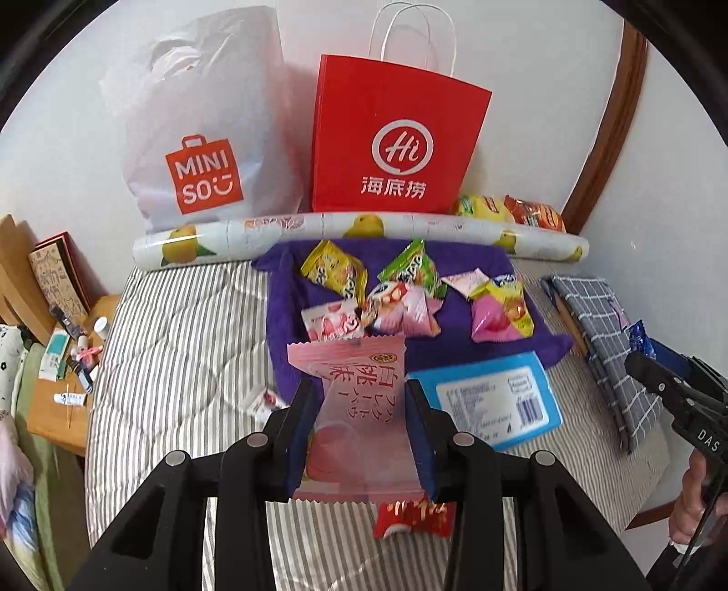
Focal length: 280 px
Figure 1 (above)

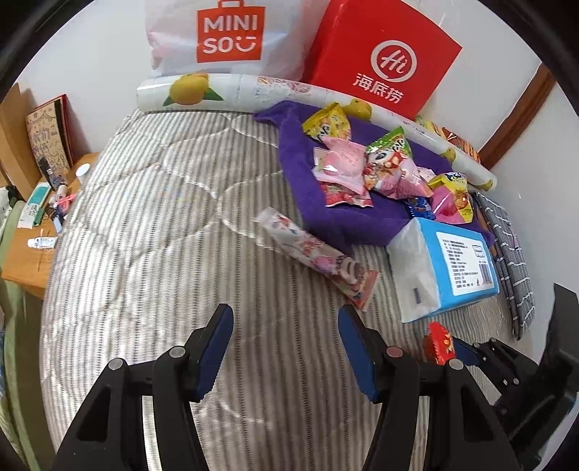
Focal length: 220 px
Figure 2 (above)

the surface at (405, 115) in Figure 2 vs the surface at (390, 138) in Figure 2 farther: surface at (405, 115) in Figure 2
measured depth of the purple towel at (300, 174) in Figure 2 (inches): 7.6
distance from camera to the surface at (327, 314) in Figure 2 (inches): 7.1
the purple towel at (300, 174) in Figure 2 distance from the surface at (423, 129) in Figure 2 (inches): 12.5
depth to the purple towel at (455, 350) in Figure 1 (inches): 12.1
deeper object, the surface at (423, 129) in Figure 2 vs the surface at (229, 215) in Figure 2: surface at (423, 129) in Figure 2
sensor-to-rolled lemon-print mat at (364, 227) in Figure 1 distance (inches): 13.9
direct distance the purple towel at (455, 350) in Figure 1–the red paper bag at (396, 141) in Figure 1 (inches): 10.8
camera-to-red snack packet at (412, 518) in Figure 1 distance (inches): 7.1
